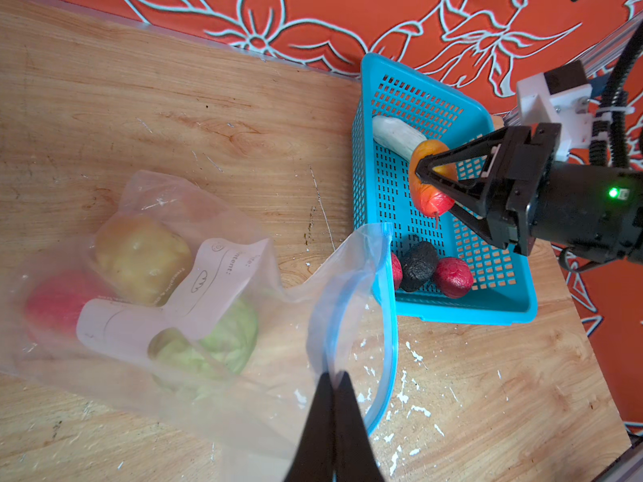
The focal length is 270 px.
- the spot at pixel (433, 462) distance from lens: 13.9 inches
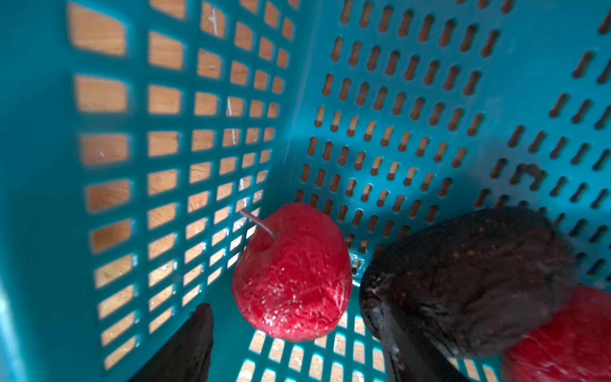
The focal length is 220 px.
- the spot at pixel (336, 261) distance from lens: 3.9 inches
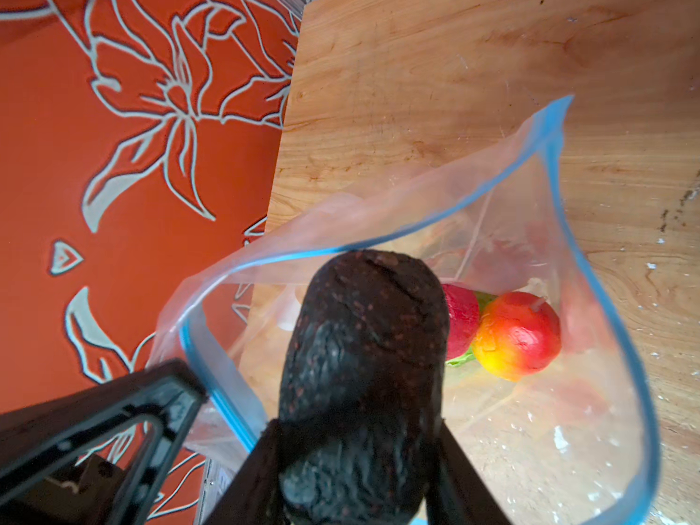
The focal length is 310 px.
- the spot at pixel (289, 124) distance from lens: 21.6 inches
